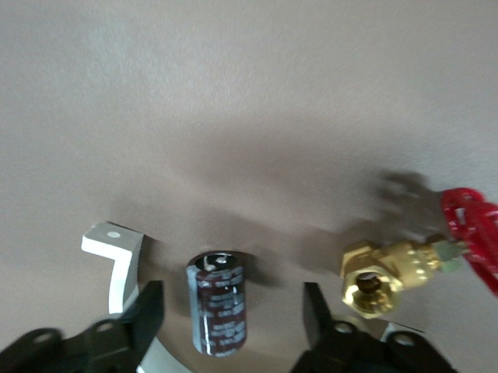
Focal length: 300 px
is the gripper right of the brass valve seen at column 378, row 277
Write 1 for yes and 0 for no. 0
